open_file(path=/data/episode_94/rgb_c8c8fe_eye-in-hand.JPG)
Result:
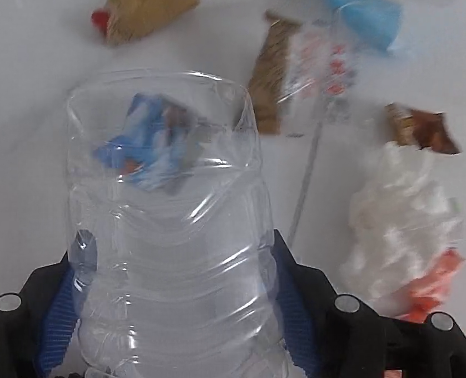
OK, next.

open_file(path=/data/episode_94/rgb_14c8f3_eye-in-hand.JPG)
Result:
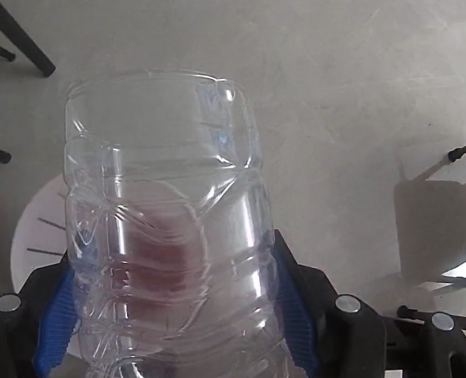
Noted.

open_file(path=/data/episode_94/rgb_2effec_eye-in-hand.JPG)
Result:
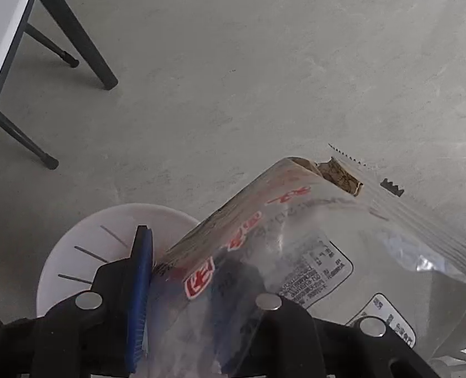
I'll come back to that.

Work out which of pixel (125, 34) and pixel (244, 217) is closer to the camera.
For pixel (125, 34) versus pixel (244, 217), closer to the camera is pixel (244, 217).
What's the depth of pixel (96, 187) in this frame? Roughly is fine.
In this image, the depth of pixel (96, 187) is roughly 93 centimetres.
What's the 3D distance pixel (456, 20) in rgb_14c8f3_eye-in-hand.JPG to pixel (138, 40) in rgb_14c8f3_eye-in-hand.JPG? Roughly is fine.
Going straight from pixel (456, 20) in rgb_14c8f3_eye-in-hand.JPG to pixel (138, 40) in rgb_14c8f3_eye-in-hand.JPG covers 135 centimetres.
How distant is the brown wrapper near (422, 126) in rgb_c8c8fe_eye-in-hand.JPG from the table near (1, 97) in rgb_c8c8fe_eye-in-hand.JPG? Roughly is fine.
The table near (1, 97) in rgb_c8c8fe_eye-in-hand.JPG and the brown wrapper near (422, 126) in rgb_c8c8fe_eye-in-hand.JPG sit about 37 centimetres from each other.
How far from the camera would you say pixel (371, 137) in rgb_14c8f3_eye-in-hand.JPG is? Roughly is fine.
Pixel (371, 137) in rgb_14c8f3_eye-in-hand.JPG has a depth from the camera of 98 centimetres.
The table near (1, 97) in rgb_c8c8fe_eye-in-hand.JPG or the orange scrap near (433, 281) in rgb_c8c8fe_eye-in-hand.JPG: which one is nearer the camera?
Of the orange scrap near (433, 281) in rgb_c8c8fe_eye-in-hand.JPG and the table near (1, 97) in rgb_c8c8fe_eye-in-hand.JPG, the one nearer the lens is the orange scrap.
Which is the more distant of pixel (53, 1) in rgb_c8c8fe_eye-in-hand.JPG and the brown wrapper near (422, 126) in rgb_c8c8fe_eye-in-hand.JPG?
Of pixel (53, 1) in rgb_c8c8fe_eye-in-hand.JPG and the brown wrapper near (422, 126) in rgb_c8c8fe_eye-in-hand.JPG, the more remote from the camera is pixel (53, 1) in rgb_c8c8fe_eye-in-hand.JPG.
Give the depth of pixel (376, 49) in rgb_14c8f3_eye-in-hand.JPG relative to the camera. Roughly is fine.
Pixel (376, 49) in rgb_14c8f3_eye-in-hand.JPG lies at roughly 106 centimetres from the camera.
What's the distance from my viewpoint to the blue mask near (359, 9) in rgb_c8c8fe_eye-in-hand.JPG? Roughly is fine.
The range from the camera to the blue mask near (359, 9) in rgb_c8c8fe_eye-in-hand.JPG is 26 centimetres.
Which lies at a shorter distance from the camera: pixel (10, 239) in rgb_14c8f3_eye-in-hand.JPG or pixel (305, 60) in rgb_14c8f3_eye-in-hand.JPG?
Of pixel (10, 239) in rgb_14c8f3_eye-in-hand.JPG and pixel (305, 60) in rgb_14c8f3_eye-in-hand.JPG, nearest the camera position is pixel (10, 239) in rgb_14c8f3_eye-in-hand.JPG.
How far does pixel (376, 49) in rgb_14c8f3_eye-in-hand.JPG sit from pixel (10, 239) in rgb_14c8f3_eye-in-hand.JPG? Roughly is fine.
A string stretched from pixel (10, 239) in rgb_14c8f3_eye-in-hand.JPG to pixel (376, 49) in rgb_14c8f3_eye-in-hand.JPG would measure 133 centimetres.
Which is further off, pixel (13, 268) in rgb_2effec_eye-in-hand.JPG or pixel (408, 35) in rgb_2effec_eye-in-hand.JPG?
Measured from the camera, the farther of pixel (13, 268) in rgb_2effec_eye-in-hand.JPG and pixel (408, 35) in rgb_2effec_eye-in-hand.JPG is pixel (408, 35) in rgb_2effec_eye-in-hand.JPG.
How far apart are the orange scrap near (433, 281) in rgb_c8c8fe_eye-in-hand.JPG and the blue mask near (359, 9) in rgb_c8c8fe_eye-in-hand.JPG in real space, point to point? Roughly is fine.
The orange scrap near (433, 281) in rgb_c8c8fe_eye-in-hand.JPG and the blue mask near (359, 9) in rgb_c8c8fe_eye-in-hand.JPG sit about 22 centimetres from each other.
